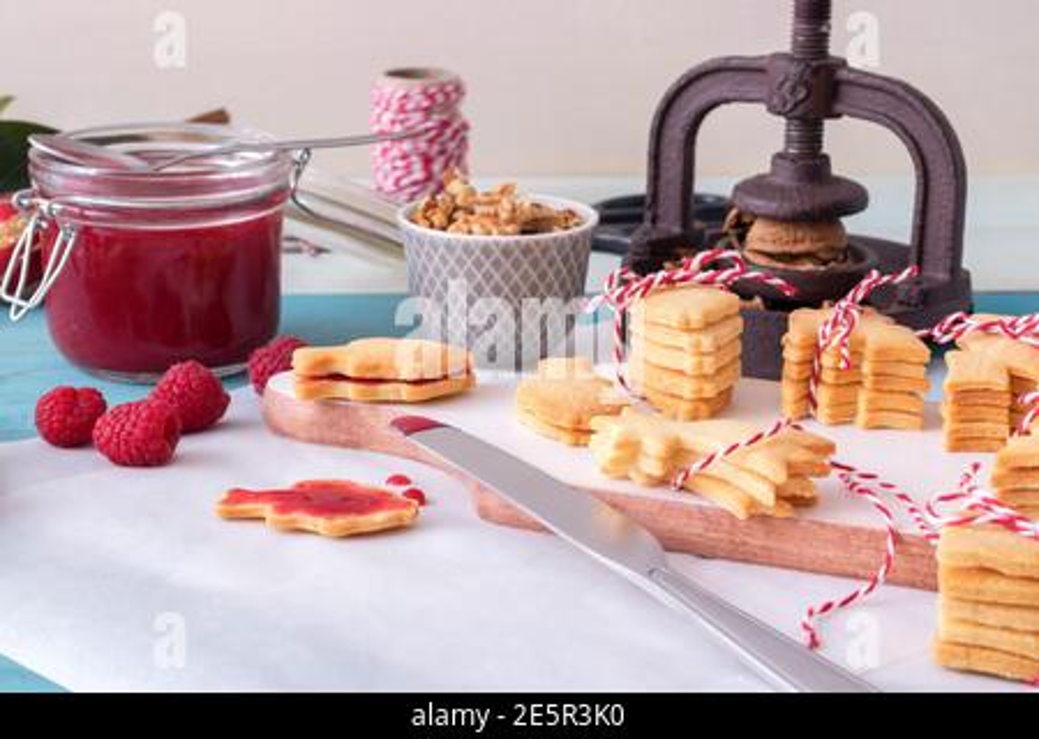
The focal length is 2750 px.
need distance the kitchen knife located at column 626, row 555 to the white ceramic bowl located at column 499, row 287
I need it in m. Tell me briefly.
Around 0.210 m, point to point.
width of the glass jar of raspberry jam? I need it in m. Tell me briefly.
Around 0.108 m, I'd say.
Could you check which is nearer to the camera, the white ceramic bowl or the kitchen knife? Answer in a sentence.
I'd say the kitchen knife.
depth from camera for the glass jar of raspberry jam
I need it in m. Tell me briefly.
About 1.093 m.
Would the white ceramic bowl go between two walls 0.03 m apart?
no
